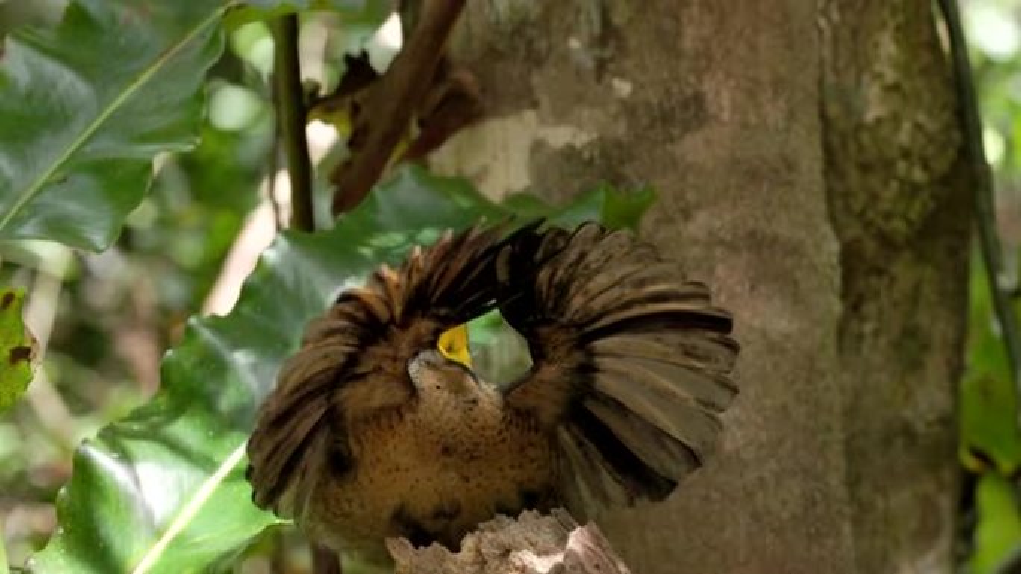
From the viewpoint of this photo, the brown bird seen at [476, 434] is 97 centimeters away.
